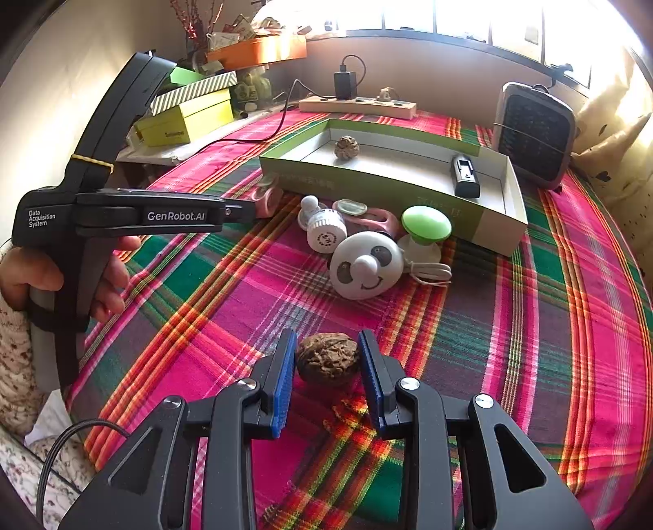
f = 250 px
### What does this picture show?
A black gripper holds a brown walnut over a table where a shallow box and several small objects sit, while a hand holds another black gripper-like device at the left.

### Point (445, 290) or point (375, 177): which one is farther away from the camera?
point (375, 177)

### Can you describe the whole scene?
Black gripper jaws in the foreground close around a walnut, and at the left a person's hand holds a similar black device. On the table are an open green and white box, a white item with a smiling face, and other small objects. Behind them are stacked boxes, a power strip, a dark speaker-like device and a bright window.

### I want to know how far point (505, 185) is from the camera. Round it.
around 8 inches

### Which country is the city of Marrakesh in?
Marrakesh is in Morocco.

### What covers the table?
A colourful plaid tablecloth, mostly pink

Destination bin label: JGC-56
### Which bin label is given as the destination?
JGC-56

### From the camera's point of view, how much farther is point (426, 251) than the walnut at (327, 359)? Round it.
around 2 inches

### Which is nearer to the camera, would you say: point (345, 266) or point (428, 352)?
point (428, 352)

